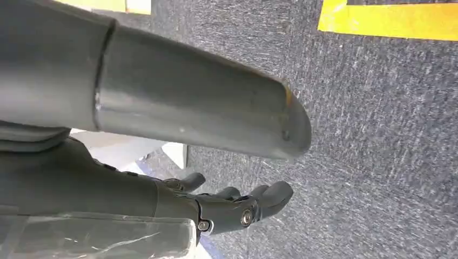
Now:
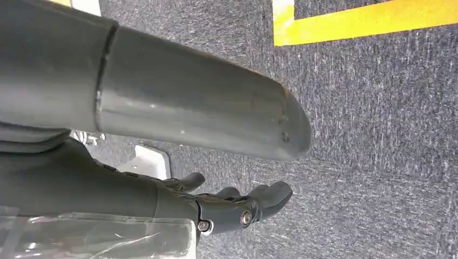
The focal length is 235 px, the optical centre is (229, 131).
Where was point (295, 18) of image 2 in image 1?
[348, 3]
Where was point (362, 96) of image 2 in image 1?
[397, 104]
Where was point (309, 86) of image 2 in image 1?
[343, 81]
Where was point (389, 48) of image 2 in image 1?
[444, 58]
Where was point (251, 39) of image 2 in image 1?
[295, 17]
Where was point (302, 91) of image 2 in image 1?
[334, 85]
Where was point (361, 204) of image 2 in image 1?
[362, 211]
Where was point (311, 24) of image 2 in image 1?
[364, 13]
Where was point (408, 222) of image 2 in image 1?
[405, 241]
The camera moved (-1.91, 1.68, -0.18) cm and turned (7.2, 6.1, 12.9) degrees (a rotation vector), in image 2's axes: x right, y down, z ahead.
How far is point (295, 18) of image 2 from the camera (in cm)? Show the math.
Same point in image 1: (348, 3)
Lens distortion: small
Without the rotation = (348, 3) rotated by (-7.2, -6.1, -12.9) degrees = (287, 25)
Shift in x = 287 - 295 = -8 px, too small to triangulate
Estimated depth: about 60.0 cm
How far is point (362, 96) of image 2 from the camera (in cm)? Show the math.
Same point in image 1: (397, 104)
Lens distortion: small
Without the rotation = (397, 104) rotated by (-7.2, -6.1, -12.9) degrees = (354, 103)
Shift in x = 354 - 362 = -8 px, too small to triangulate
Estimated depth: about 54.5 cm
